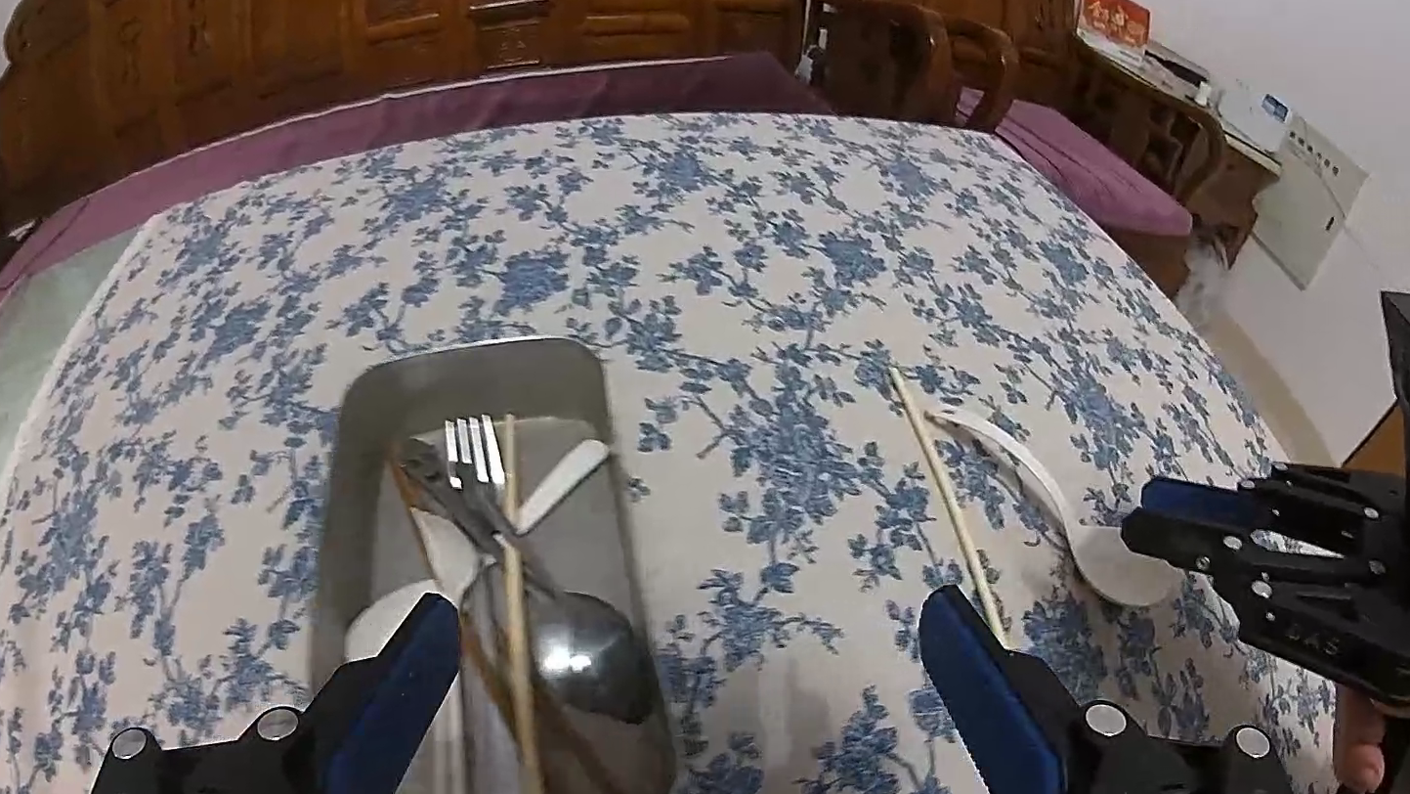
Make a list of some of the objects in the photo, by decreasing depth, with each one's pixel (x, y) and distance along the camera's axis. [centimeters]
- purple seat cushion: [1094, 178]; 84.5 cm
- metal fork: [472, 442]; 27.5 cm
- white spoon: [1122, 576]; 26.0 cm
- metal ladle: [585, 650]; 22.5 cm

